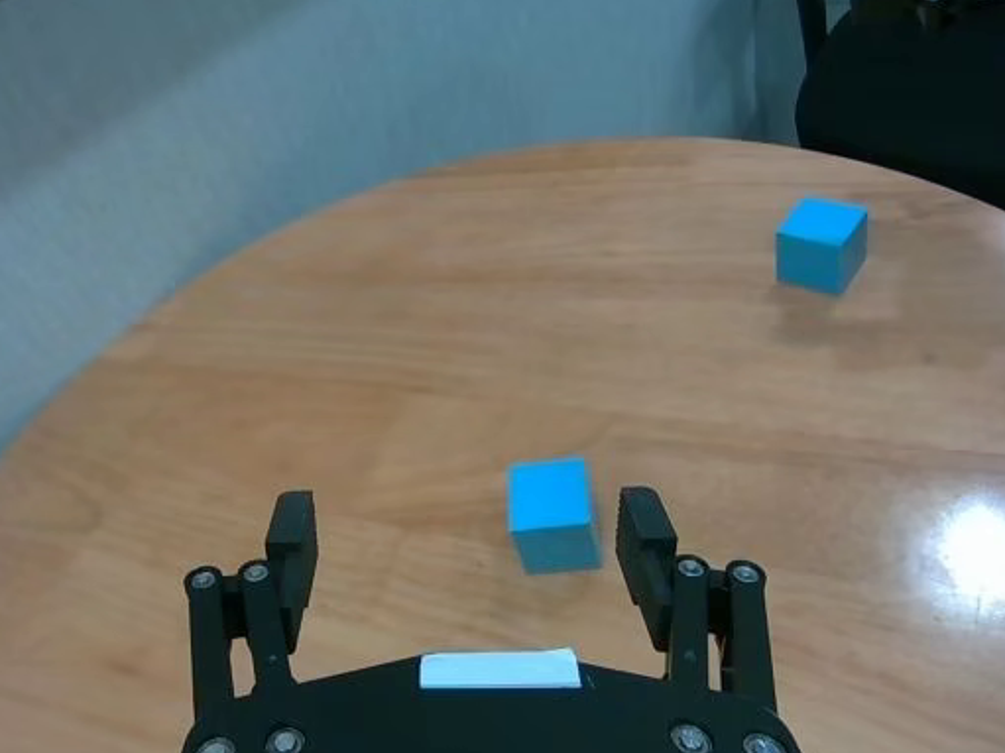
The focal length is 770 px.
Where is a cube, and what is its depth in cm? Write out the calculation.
Location: (551, 514)
Opposite edges: (546, 462), (557, 570)
Span in pixels = sqrt((557 - 546)**2 + (570 - 462)**2) = 109 px
Actual span ~ 4.1 cm
Depth = focal length * actual span / span in pixels = 770 * 4.1 / 109 = 29.0 cm
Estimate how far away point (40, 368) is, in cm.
48.7
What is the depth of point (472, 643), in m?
0.286
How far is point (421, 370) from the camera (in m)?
0.406
